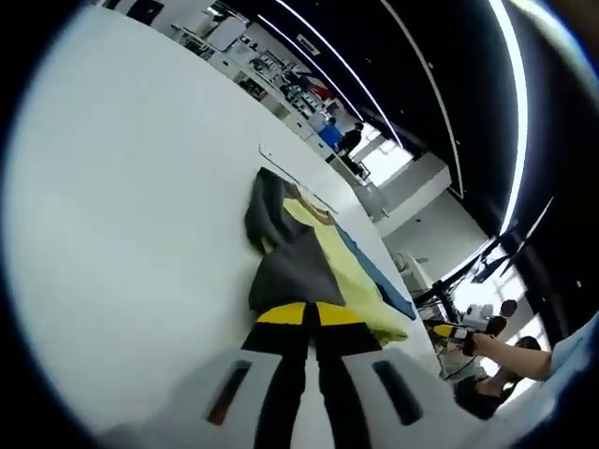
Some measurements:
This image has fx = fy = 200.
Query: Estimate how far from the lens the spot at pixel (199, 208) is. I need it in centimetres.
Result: 17.6
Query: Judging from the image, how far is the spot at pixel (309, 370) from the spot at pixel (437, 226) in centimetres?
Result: 537.5
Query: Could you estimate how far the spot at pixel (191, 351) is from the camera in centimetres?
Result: 8.8
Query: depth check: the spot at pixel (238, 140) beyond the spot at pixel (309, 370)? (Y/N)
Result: Y
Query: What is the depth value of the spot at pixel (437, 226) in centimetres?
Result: 435.3
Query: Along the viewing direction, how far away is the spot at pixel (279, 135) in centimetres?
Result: 64.5
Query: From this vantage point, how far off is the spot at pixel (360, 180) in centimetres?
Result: 307.8
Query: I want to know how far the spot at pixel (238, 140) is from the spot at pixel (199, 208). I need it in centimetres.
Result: 22.9
